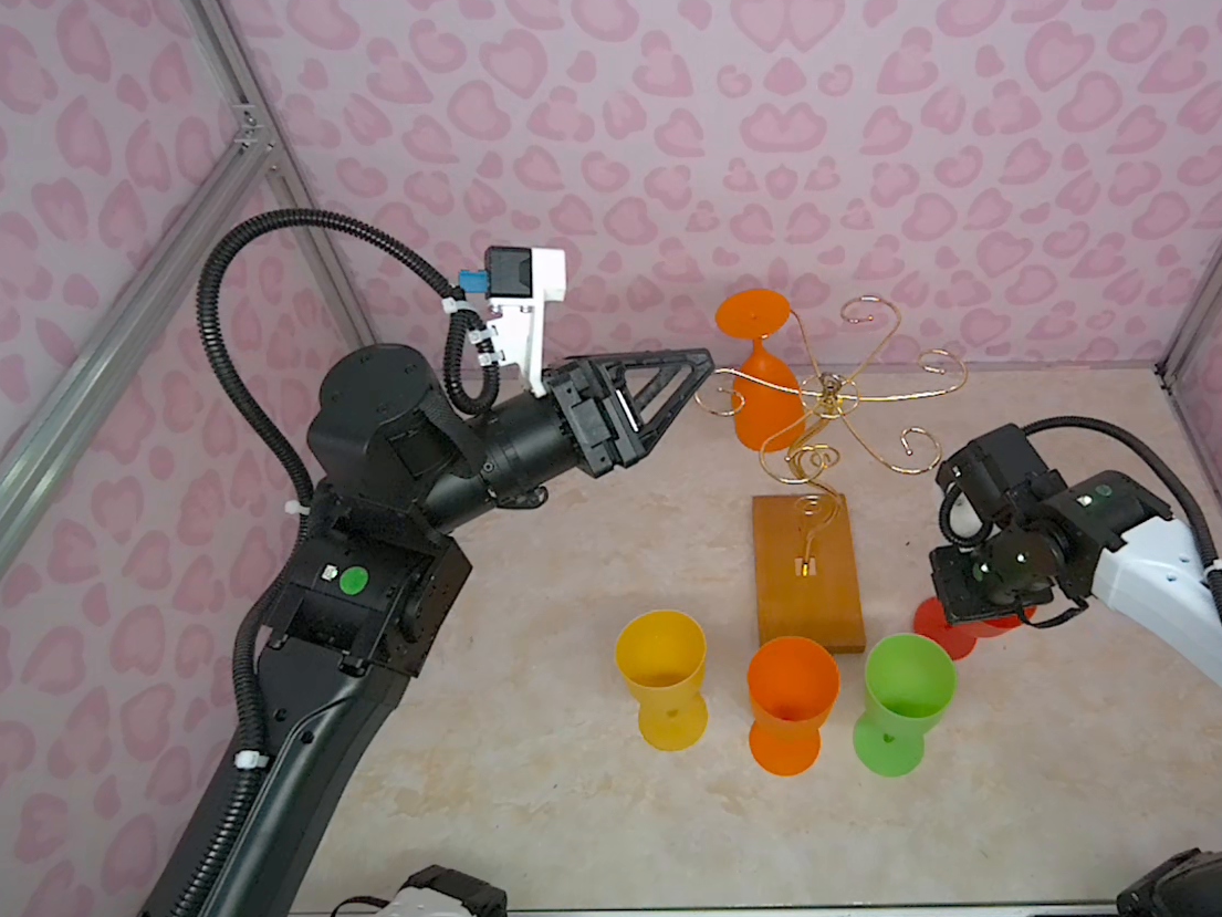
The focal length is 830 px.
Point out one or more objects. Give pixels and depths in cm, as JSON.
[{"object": "green wine glass", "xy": [911, 684], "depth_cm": 81.8}, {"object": "yellow wine glass", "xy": [662, 656], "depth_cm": 83.6}, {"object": "gold wire glass rack", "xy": [803, 460], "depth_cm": 84.3}, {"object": "wooden rack base", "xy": [806, 589], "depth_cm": 99.0}]
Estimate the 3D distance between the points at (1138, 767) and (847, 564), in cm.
37.0
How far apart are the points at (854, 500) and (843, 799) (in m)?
0.37
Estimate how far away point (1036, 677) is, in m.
0.93
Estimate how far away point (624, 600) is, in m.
1.00
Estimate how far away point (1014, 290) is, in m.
1.16
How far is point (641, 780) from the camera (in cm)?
85.9
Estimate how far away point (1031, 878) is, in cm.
79.9
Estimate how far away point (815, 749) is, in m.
0.88
